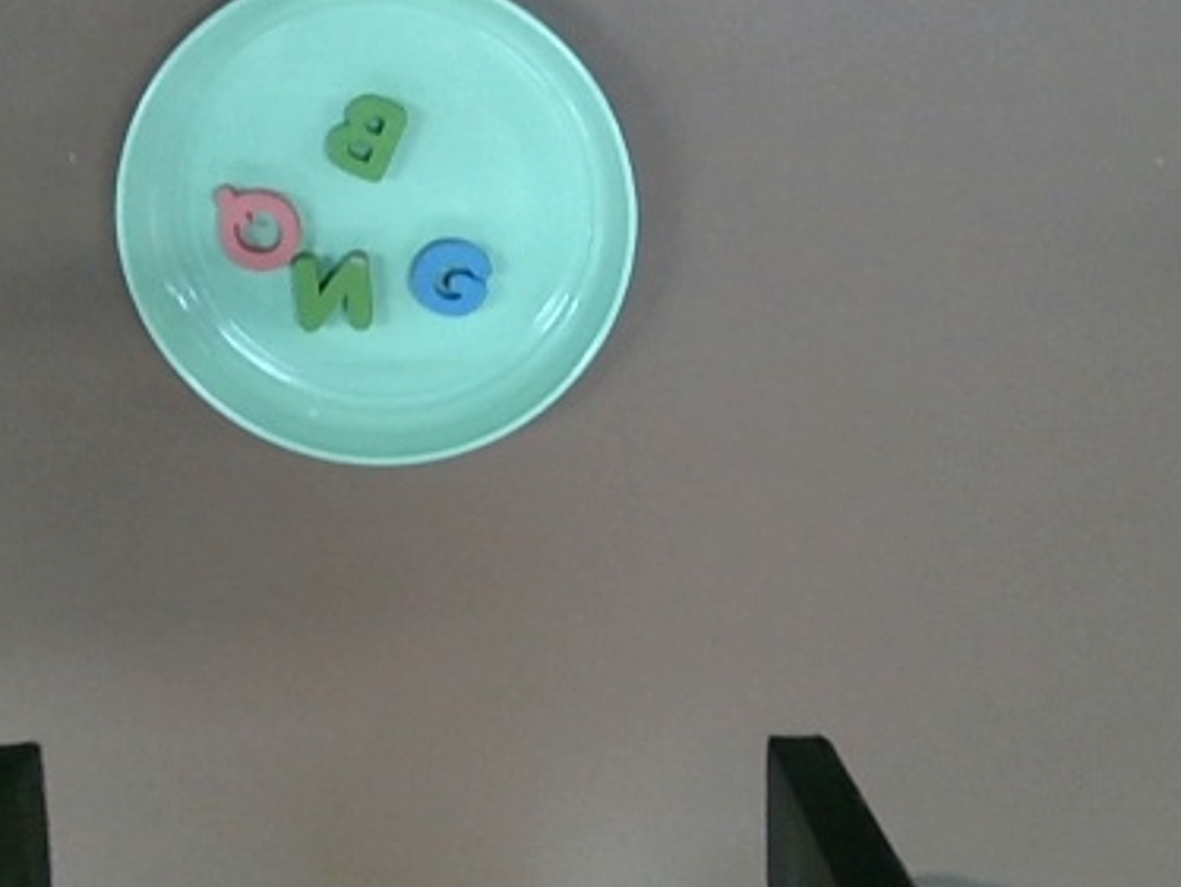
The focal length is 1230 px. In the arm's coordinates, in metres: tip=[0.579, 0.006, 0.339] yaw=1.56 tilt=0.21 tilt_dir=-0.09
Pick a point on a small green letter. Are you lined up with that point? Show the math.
Small green letter: pixel (364, 140)
Going straight down, the gripper lands at: (464, 193)
Offset right in the picture ≈ -0.038 m
Offset up in the picture ≈ 0.023 m
Picture right, in the arm's axes = (cos(yaw), sin(yaw)) = (cos(1.56), sin(1.56)) = (0.011, 1.000)
Picture up, in the arm's axes = (-sin(yaw), cos(yaw)) = (-1.000, 0.011)
Move = offset right · picture right + offset up · picture up = -0.038 · (0.011, 1.000) + 0.023 · (-1.000, 0.011) = (-0.023, -0.038) m
Goal = tip + move = (0.579, 0.006) + (-0.023, -0.038) = (0.556, -0.032) m
Length of the move = √((-0.023)² + (-0.038)²) = 0.044 m
Lined up (within 0.02 m)? 0.044 ≥ 0.02, so no
